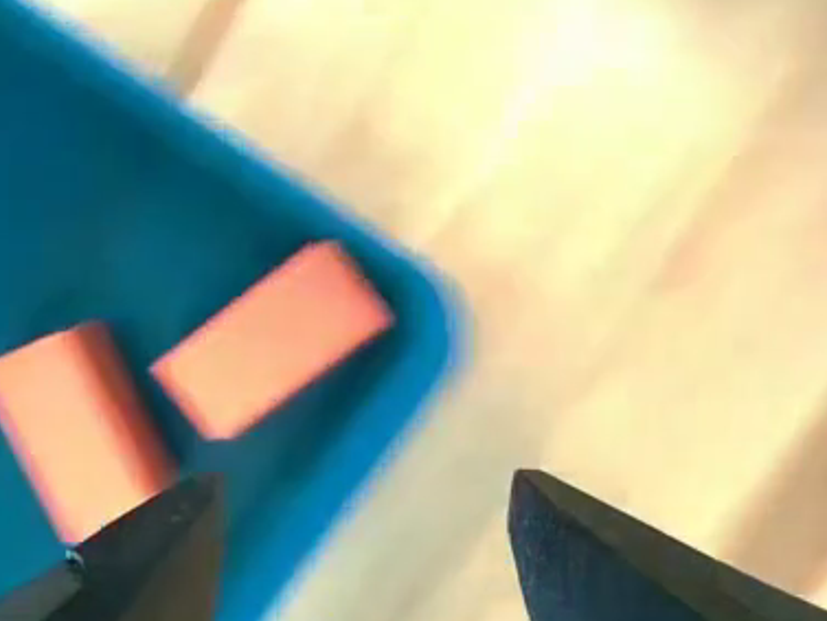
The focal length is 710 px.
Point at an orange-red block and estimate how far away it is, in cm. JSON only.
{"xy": [60, 393], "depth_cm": 20.7}
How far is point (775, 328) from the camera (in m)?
0.226
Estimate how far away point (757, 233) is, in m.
0.221
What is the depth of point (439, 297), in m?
0.171
